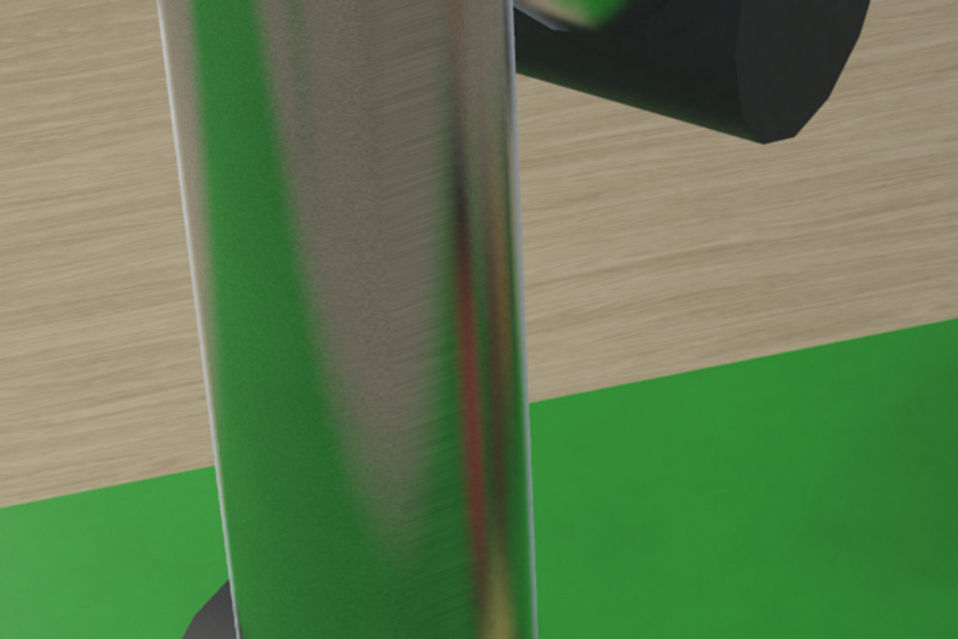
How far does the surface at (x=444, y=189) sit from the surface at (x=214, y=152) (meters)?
Around 0.05 m.
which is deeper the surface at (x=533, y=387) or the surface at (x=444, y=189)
The surface at (x=533, y=387).
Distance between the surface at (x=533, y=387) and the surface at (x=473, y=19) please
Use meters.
Around 1.52 m.
